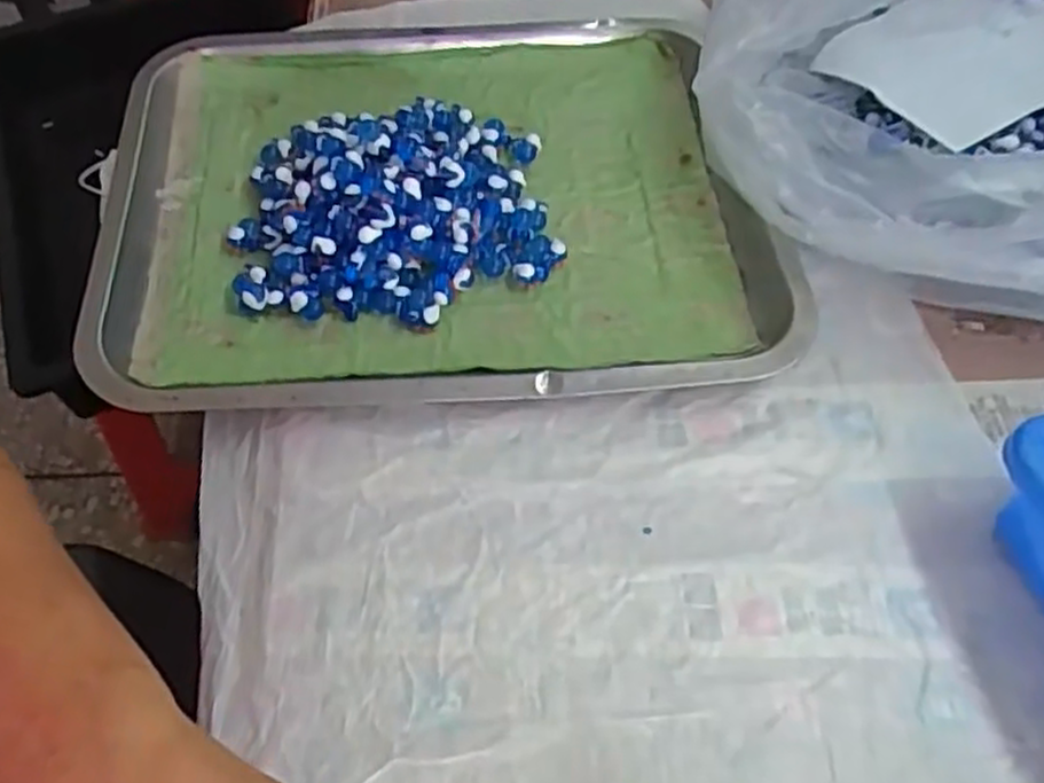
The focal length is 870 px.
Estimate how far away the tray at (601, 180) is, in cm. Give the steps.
Endpoints: (73, 332), (816, 309)
Actual size ≈ 41.0 cm
Apparent size = √((816 - 73)² + (332 - 309)²) = 743 px
Depth = focal length · actual size / apparent size = 870 · 41.0 / 743 = 48.0 cm
